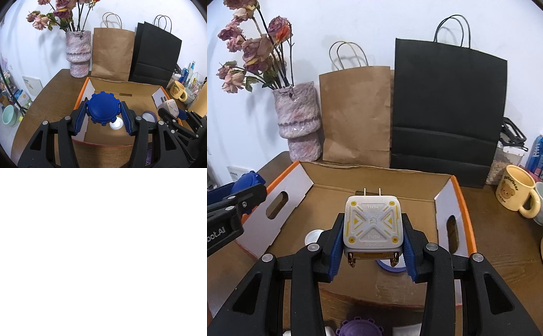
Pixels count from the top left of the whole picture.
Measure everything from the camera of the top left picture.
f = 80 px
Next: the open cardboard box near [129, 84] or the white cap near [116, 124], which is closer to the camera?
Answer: the white cap
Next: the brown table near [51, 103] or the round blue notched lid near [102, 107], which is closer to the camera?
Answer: the round blue notched lid
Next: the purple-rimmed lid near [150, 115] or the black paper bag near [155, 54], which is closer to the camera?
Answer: the purple-rimmed lid
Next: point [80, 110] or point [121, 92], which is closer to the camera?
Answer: point [80, 110]
